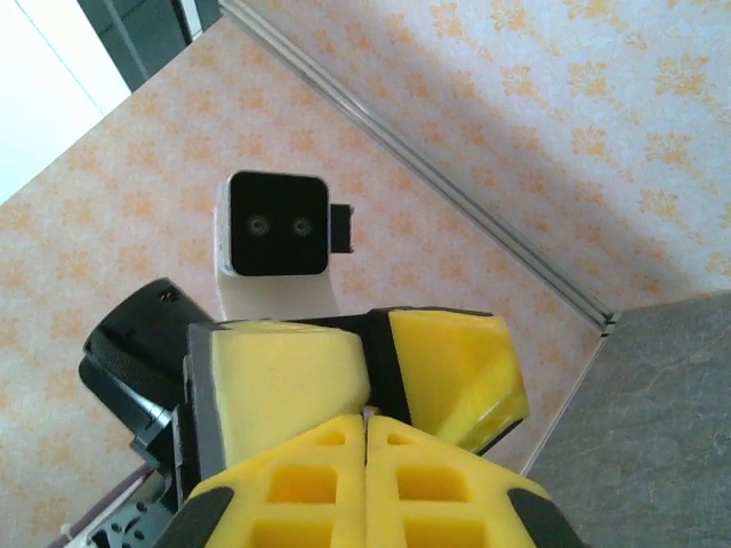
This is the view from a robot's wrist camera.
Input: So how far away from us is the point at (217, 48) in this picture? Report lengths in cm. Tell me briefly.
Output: I'd say 84.2 cm.
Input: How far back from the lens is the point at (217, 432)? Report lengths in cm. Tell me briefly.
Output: It's about 10.0 cm away.
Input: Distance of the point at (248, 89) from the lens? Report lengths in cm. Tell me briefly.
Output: Around 83.9 cm.
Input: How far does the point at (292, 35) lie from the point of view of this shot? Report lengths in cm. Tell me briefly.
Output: Approximately 82.9 cm.
